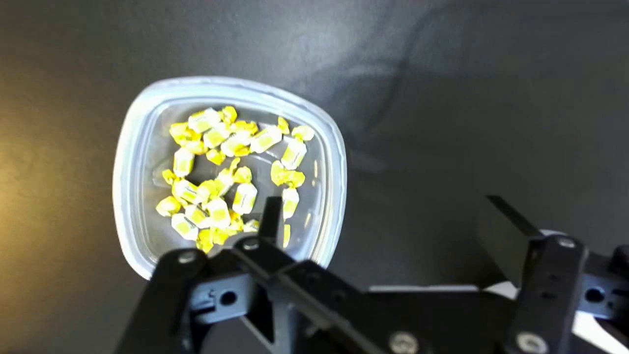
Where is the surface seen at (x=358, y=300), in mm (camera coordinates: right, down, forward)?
(10, 28, 84)

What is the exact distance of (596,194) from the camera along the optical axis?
30.0 cm

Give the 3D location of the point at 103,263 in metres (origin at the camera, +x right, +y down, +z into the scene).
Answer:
(-0.207, 0.083, 0.352)

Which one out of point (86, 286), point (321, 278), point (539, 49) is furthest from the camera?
point (86, 286)

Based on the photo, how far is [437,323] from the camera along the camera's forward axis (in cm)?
8.5

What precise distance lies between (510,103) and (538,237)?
199 millimetres

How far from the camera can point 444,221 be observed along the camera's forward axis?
0.315m

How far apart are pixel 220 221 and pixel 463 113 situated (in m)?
0.224

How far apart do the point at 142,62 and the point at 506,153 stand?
12.45 inches

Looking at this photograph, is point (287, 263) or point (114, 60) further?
point (114, 60)

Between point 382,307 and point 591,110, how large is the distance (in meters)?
0.301

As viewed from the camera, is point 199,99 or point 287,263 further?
point 199,99

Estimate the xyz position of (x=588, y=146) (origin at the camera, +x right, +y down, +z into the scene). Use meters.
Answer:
(0.220, -0.026, 0.292)

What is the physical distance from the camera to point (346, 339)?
7.6 centimetres

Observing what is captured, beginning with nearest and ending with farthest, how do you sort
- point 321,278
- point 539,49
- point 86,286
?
1. point 321,278
2. point 539,49
3. point 86,286

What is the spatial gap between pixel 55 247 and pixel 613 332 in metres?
0.424

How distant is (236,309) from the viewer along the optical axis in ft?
0.383

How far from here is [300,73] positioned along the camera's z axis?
0.978 ft

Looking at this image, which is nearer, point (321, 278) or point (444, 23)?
point (321, 278)

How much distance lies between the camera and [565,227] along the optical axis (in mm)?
308

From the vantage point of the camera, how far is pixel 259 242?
0.117m

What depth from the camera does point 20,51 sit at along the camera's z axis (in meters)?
0.315

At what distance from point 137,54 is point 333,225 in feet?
0.725
